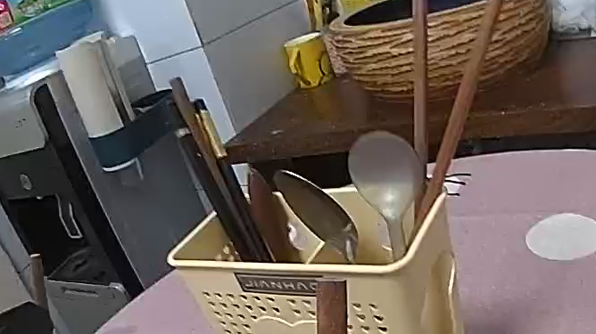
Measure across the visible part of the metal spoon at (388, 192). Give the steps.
Real size: about 3.1 cm
Endpoints: (368, 203), (423, 175)
Size in the image = sqrt((423 - 368)^2 + (203 - 175)^2) = 62 px
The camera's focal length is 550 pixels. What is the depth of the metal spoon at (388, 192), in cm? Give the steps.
Distance from the camera = focal length * real size / size in the image = 550 * 3.1 / 62 = 27.5 cm
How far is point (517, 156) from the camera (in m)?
0.603
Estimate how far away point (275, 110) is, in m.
1.087
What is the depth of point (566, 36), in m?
0.957
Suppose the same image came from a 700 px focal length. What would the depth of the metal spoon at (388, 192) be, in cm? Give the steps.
Distance from the camera = focal length * real size / size in the image = 700 * 3.1 / 62 = 35.0 cm
